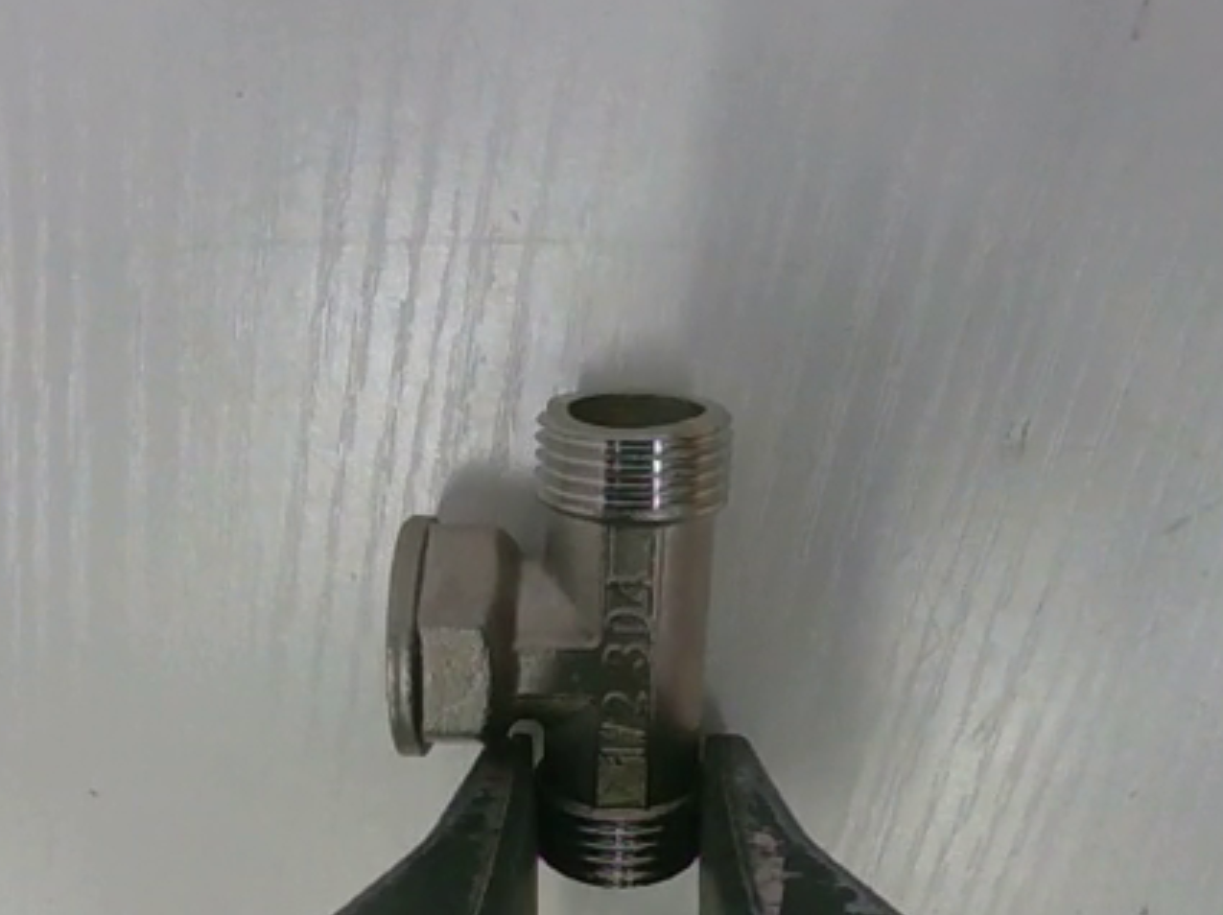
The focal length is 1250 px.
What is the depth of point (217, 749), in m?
0.15
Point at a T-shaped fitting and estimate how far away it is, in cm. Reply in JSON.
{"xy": [556, 645], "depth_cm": 12.7}
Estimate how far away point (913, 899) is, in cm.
15.2
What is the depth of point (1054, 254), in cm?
12.5
